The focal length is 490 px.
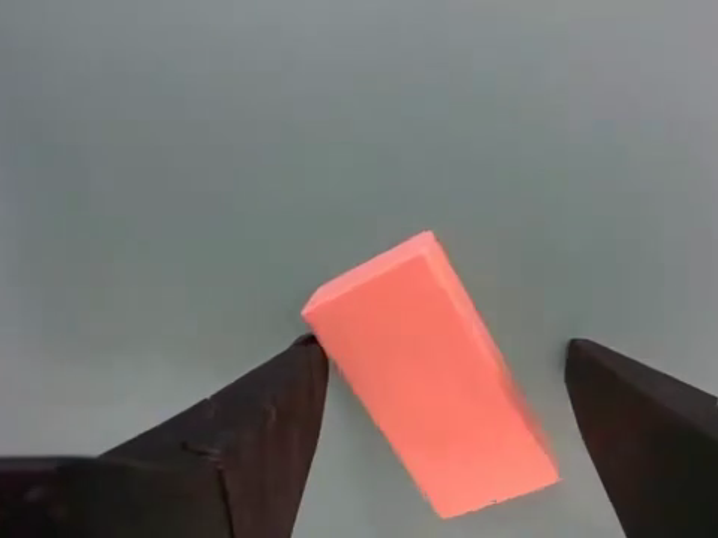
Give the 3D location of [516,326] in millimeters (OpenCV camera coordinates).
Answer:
(37, 13, 109)

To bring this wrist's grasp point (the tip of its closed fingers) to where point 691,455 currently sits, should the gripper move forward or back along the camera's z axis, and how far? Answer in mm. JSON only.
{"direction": "back", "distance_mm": 46}

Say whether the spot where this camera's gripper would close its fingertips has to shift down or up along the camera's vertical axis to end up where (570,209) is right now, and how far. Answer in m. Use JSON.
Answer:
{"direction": "up", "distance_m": 0.032}

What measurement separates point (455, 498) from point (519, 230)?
0.063 m

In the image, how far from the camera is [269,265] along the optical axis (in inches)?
4.57

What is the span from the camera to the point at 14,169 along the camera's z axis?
0.395 feet

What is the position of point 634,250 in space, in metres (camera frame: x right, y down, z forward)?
(0.059, -0.004, 0.097)

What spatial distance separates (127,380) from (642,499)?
12.6 cm

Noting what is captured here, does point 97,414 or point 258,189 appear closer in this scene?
point 258,189

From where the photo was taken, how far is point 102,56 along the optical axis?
0.349ft

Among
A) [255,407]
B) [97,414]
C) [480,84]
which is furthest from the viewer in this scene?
[97,414]

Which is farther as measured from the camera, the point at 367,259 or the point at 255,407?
the point at 367,259

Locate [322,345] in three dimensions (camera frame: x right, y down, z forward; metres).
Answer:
(-0.007, 0.016, 0.103)

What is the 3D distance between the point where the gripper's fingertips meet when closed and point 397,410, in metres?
0.017

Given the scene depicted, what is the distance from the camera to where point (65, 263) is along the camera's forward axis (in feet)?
0.418

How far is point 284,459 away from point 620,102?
0.089 meters

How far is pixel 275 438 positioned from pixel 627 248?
0.079 meters

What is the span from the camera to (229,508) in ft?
0.205

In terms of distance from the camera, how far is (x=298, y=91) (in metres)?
0.101

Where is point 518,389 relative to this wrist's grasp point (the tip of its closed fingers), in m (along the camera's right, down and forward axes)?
(0.018, 0.009, 0.006)

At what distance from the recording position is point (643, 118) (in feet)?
0.290

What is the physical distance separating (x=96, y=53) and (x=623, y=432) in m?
0.127

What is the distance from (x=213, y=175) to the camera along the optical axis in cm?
11.1

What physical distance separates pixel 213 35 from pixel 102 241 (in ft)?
0.186

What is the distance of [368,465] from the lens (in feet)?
0.433

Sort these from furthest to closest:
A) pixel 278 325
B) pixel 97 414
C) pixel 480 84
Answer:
pixel 97 414 > pixel 278 325 > pixel 480 84
